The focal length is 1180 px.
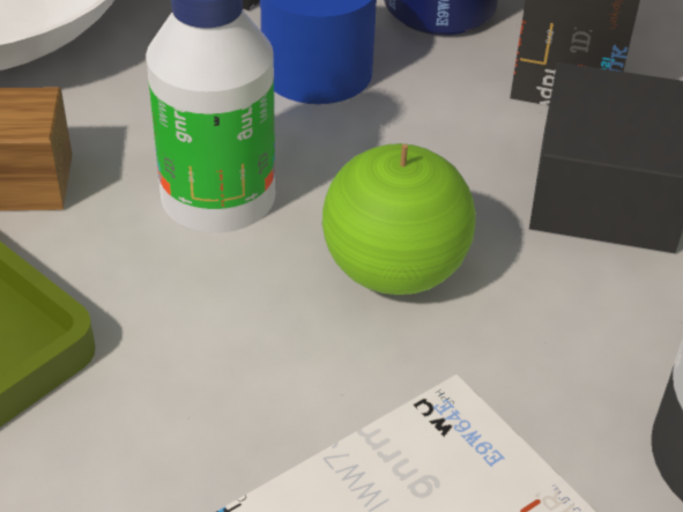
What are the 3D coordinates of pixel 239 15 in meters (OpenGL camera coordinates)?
(-0.043, 0.102, -0.500)

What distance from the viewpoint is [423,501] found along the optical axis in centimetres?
45.3

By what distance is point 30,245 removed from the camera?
0.547 meters

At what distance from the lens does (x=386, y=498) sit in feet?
1.487

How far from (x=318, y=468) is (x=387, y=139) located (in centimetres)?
20.9

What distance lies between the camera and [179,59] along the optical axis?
50.0 cm

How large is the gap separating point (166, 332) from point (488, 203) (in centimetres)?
17.1

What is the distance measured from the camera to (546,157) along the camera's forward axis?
53.3 centimetres

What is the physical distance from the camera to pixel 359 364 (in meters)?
0.501

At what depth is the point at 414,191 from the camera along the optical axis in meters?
0.491

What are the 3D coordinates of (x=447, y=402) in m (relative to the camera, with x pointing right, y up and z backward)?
(0.044, -0.061, -0.488)

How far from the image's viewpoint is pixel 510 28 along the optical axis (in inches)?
27.10

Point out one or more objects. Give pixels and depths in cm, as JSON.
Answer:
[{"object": "cylinder", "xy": [320, 38], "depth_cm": 60.2}, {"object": "bottle", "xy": [213, 110], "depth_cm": 50.7}]
